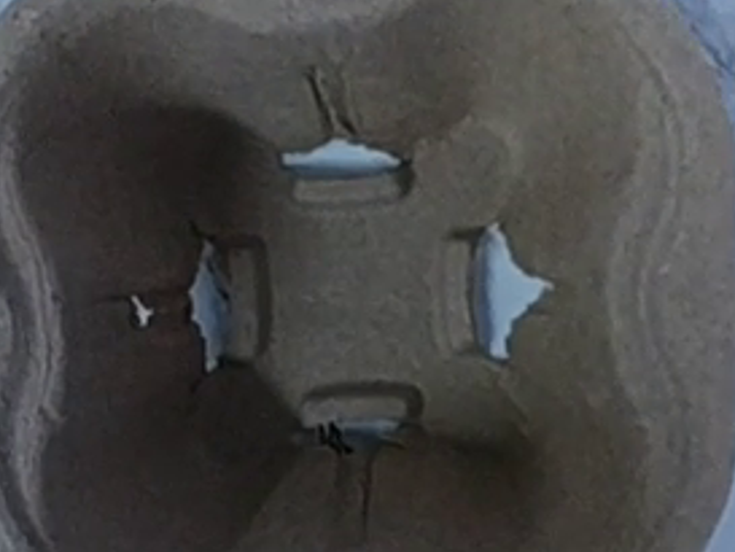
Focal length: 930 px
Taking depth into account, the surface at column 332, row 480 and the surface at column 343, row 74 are 6 cm apart.
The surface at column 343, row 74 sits 13 cm from the camera.
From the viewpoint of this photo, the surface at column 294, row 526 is 13 cm away.
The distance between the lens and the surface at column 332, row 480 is 14 cm.
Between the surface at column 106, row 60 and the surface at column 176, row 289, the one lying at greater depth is the surface at column 176, row 289.
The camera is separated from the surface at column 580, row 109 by 13 cm.
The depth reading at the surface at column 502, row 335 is 15 cm.
